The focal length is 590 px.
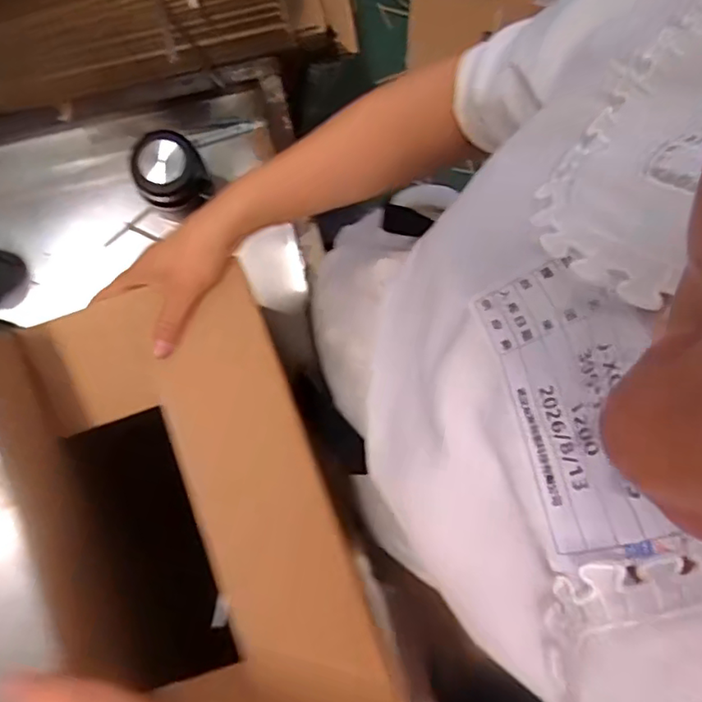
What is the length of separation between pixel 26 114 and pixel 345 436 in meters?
0.577

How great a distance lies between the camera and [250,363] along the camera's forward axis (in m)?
0.496

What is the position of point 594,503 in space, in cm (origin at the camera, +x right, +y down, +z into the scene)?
(9.5, 5.8, 26.9)

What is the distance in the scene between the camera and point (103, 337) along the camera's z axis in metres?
0.469

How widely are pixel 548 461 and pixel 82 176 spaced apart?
2.847 ft

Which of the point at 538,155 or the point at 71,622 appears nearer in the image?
the point at 538,155

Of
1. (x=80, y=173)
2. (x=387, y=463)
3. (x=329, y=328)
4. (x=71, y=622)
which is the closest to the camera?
(x=387, y=463)

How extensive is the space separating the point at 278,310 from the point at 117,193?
1.179ft

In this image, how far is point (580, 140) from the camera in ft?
0.992

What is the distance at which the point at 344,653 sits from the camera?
0.473 metres

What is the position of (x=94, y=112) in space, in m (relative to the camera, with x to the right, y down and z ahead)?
(-0.341, -0.318, 0.710)

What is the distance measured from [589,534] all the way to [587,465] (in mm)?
27

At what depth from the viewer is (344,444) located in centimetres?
58.2

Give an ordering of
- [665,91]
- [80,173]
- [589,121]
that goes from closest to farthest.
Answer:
1. [665,91]
2. [589,121]
3. [80,173]

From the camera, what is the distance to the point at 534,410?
0.295 m

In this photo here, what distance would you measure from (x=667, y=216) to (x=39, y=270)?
98.3 cm

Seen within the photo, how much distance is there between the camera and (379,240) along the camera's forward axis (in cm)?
60.5

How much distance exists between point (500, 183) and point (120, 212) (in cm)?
82.3

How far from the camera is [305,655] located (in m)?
0.471

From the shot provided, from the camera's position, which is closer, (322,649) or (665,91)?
(665,91)

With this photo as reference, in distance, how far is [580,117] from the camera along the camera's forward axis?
30.5cm

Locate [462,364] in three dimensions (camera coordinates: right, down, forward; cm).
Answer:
(5.6, 0.4, 32.7)

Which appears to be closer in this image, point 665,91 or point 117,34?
point 665,91
